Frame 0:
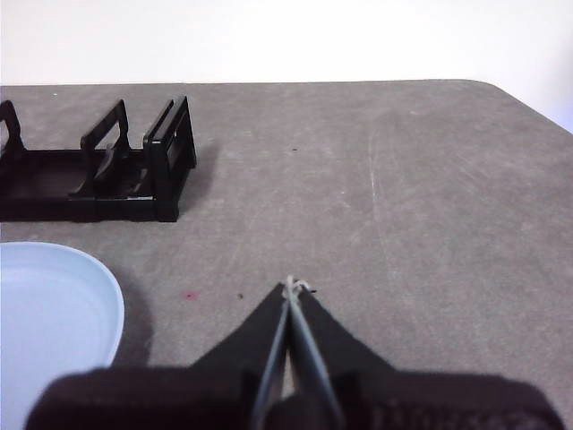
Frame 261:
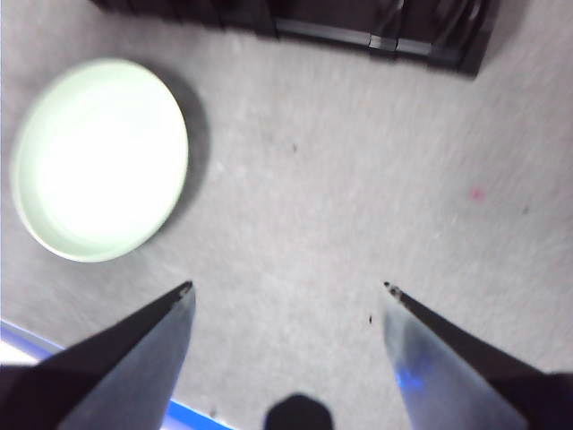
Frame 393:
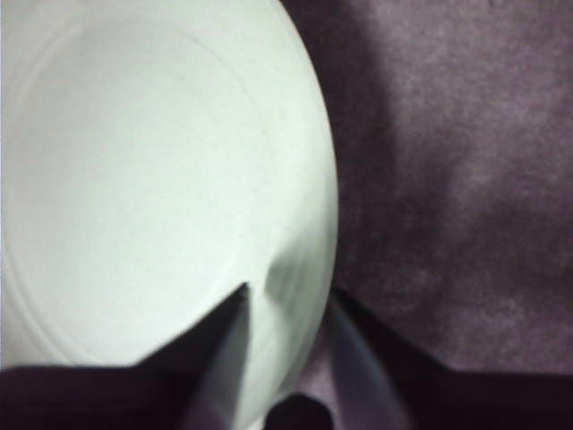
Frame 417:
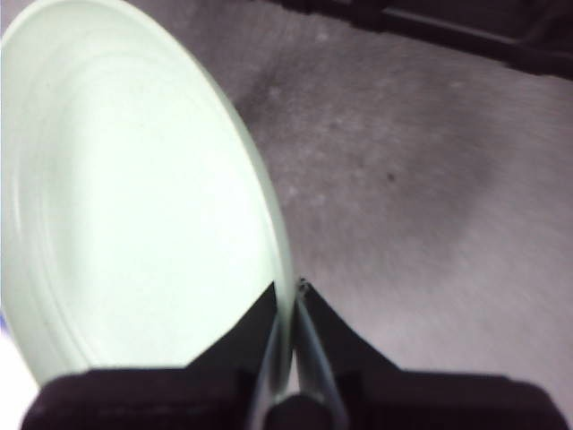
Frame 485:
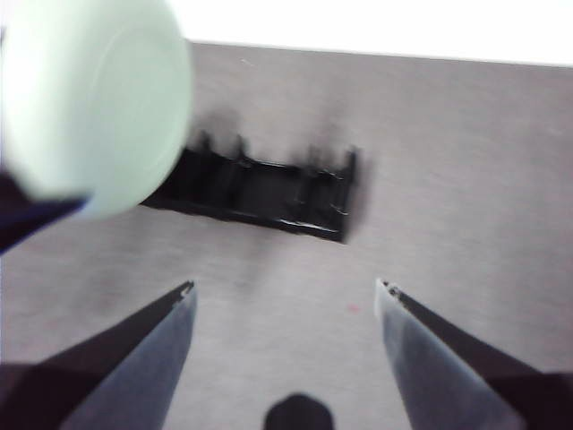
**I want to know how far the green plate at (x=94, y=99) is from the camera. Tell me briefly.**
Roughly 277 millimeters.

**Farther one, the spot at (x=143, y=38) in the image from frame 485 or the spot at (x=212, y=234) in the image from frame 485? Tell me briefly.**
Probably the spot at (x=212, y=234) in the image from frame 485.

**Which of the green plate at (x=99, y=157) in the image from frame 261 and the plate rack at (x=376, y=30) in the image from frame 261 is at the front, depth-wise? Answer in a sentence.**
It looks like the plate rack is nearer.

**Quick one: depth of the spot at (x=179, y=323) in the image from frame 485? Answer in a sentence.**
The depth is 111 millimeters.

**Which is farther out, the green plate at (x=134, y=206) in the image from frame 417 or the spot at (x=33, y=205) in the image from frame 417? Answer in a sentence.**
The spot at (x=33, y=205) in the image from frame 417 is the farther one.

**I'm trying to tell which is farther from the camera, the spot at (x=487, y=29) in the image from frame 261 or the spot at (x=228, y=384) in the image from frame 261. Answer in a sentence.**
The spot at (x=228, y=384) in the image from frame 261 is further.

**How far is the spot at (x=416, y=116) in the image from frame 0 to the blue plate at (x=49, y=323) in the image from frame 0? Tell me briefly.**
Estimated: 512 millimeters.

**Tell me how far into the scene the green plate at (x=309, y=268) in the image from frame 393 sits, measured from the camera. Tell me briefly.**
Roughly 120 millimeters.

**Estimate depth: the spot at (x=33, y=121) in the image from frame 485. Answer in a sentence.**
Its depth is about 252 millimeters.

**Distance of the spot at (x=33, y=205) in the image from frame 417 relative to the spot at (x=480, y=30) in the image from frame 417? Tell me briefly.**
292 millimeters or so.

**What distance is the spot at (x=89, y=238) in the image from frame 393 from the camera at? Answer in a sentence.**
It's about 169 millimeters away.

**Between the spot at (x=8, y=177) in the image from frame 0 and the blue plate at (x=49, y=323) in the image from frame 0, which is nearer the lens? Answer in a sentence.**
That's the blue plate at (x=49, y=323) in the image from frame 0.

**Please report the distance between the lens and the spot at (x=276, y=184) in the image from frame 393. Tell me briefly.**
About 130 millimeters.

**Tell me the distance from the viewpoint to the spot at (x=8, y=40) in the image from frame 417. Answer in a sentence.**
That's 179 millimeters.

